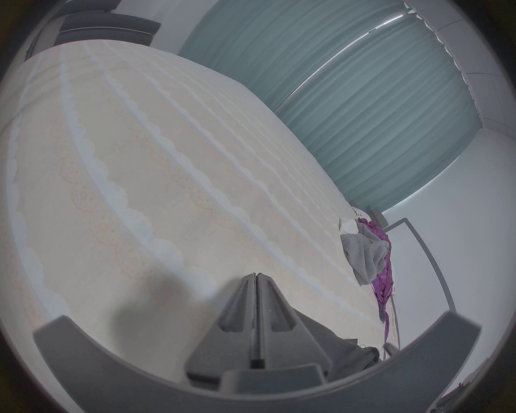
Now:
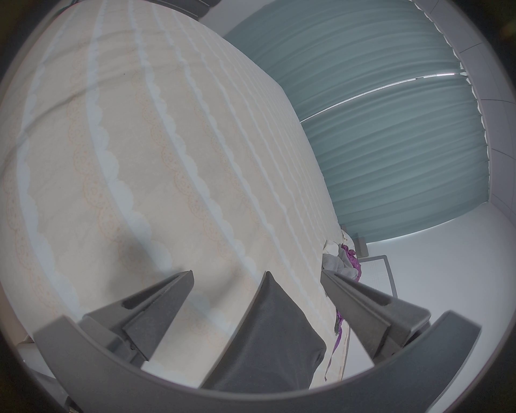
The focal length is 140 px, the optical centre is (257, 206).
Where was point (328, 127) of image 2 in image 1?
[303, 108]
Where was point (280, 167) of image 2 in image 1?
[247, 142]
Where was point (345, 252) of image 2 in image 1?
[365, 226]
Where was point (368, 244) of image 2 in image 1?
[383, 213]
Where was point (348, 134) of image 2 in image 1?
[325, 108]
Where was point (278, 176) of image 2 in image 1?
[246, 150]
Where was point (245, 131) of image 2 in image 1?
[184, 108]
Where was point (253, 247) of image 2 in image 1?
[203, 248]
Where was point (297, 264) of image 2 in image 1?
[307, 258]
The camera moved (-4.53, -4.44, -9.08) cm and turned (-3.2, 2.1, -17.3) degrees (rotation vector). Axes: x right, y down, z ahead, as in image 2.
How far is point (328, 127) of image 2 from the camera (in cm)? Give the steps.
Match in image 1: (303, 108)
Lens distortion: too large to triangulate
Estimated depth ~ 122.0 cm
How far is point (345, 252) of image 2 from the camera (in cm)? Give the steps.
Match in image 1: (365, 226)
Lens distortion: too large to triangulate
Estimated depth ~ 54.7 cm
